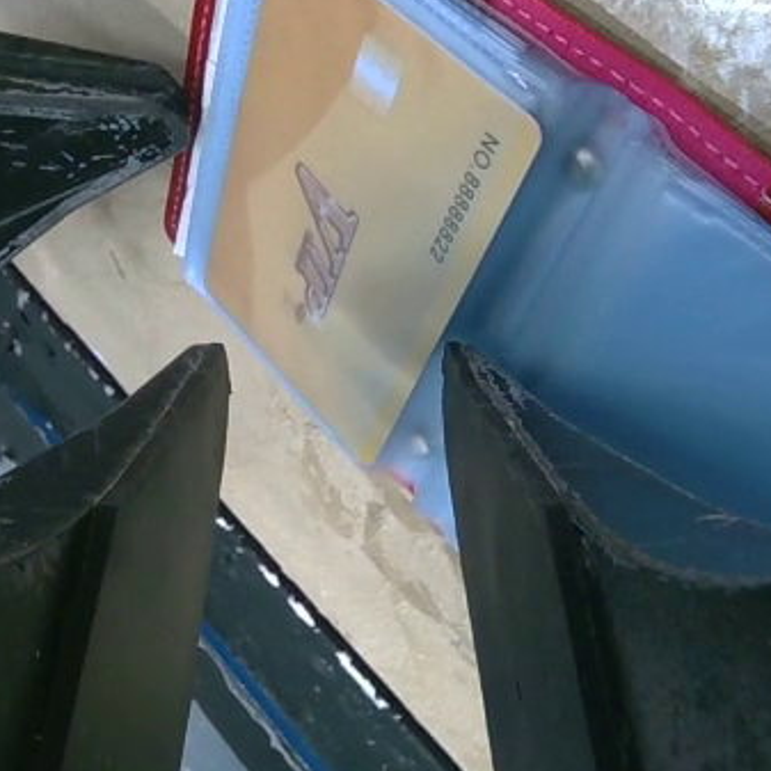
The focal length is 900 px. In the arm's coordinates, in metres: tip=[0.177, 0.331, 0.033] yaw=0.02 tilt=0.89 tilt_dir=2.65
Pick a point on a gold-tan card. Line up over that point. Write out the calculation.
Gold-tan card: at (378, 161)
Spot straight below the gripper: (372, 342)
Gap right in the picture ≈ 0.002 m
Gap up in the picture ≈ 0.034 m
Picture right, in the arm's axes = (cos(yaw), sin(yaw)) = (cos(0.02), sin(0.02)) = (1.000, 0.020)
Picture up, in the arm's axes = (-sin(yaw), cos(yaw)) = (-0.020, 1.000)
Move = gap right × picture right + gap up × picture up = 0.002 × (1.000, 0.020) + 0.034 × (-0.020, 1.000) = (0.001, 0.034) m
Goal = tip + move = (0.177, 0.331) + (0.001, 0.034) = (0.178, 0.365) m
Length of the move = √(0.001² + 0.034²) = 0.034 m
Already lined up (within 0.02 m)? 0.034 ≥ 0.02, so no
